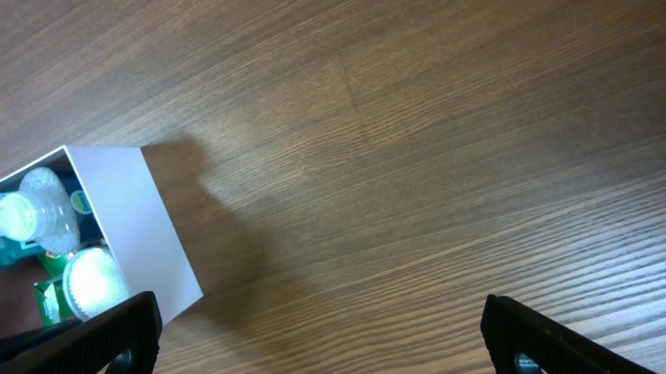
**For alignment with the box near column 111, row 170, what lateral step should the arm take?**
left by 22.3 cm

**After going 10 cm forward, am I still short of the box near column 111, row 170? Write 1 for yes and 0 for no.**
1

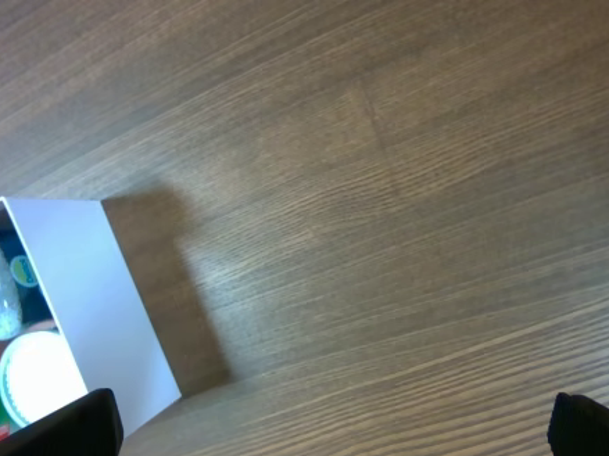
**For alignment with the box near column 63, row 228, what lateral step should the arm take?**
left by 22.2 cm

**After going 13 cm forward, am I still short of the box near column 63, row 228? Write 1 for yes and 0 for no.**
1

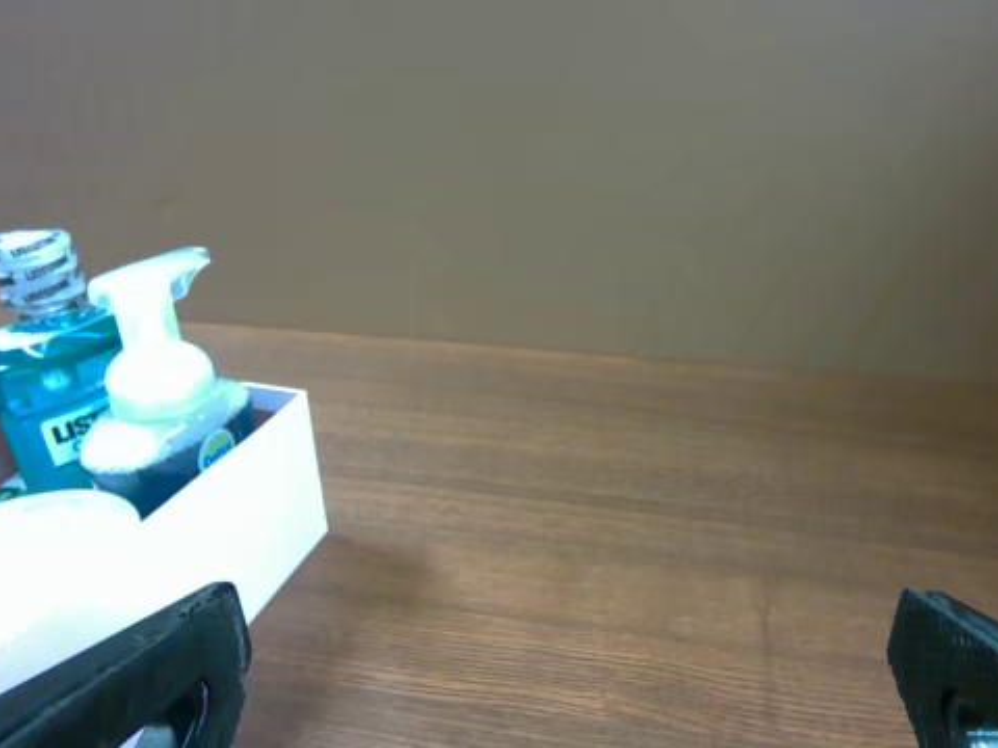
**For alignment with the blue bottle near column 36, row 364, what lateral step should the arm take?**
left by 24.1 cm

**After going 10 cm forward, am I still short of the box near column 240, row 526? Write 1 for yes and 0 for no.**
1

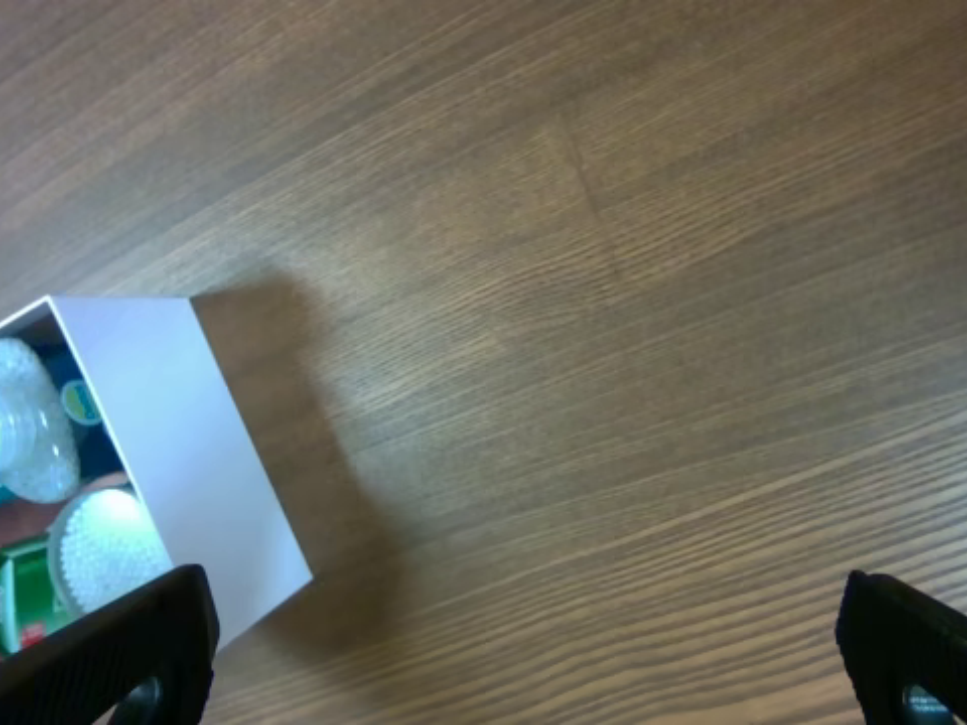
**For alignment with the box near column 135, row 339, what lateral step should the arm take?**
left by 22.1 cm

**After going 40 cm forward, am I still short of the box near column 135, row 339? Write 1 for yes and 0 for no.**
0

